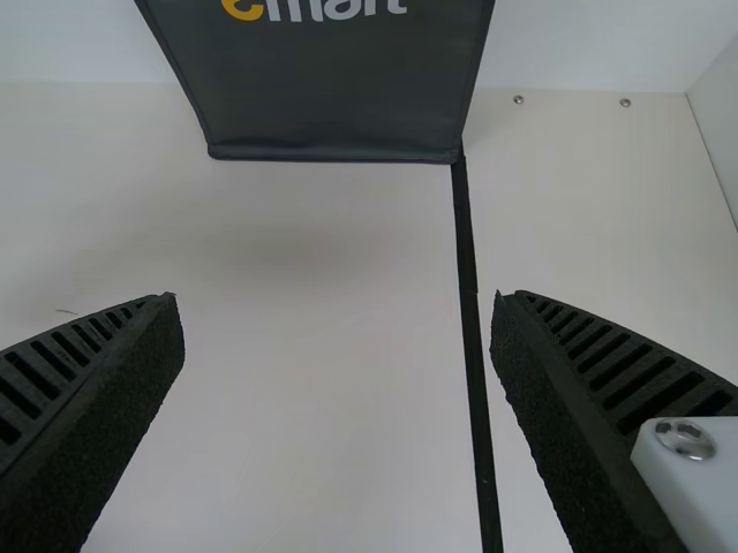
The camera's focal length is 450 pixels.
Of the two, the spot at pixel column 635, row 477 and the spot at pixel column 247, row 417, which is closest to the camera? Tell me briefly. The spot at pixel column 635, row 477.
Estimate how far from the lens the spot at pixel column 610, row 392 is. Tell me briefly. About 78 mm.
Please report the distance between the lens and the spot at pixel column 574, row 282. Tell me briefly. Looks like 477 mm.
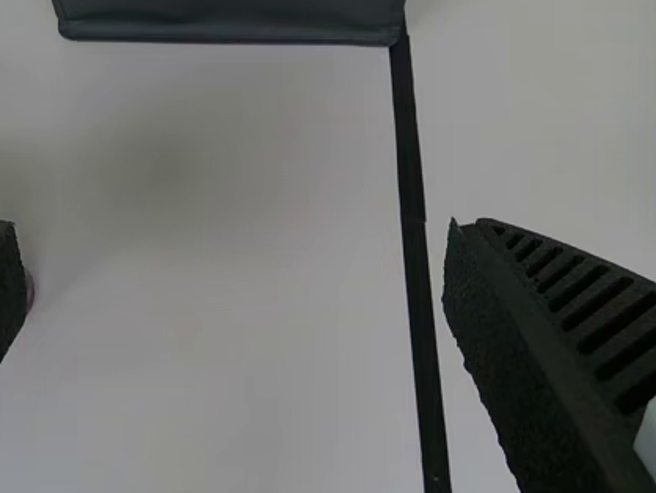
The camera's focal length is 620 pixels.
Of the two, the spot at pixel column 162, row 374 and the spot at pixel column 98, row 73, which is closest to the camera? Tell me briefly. The spot at pixel column 162, row 374.
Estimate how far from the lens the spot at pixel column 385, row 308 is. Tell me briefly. About 452 mm.
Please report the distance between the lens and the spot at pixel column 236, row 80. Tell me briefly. Looks like 510 mm.
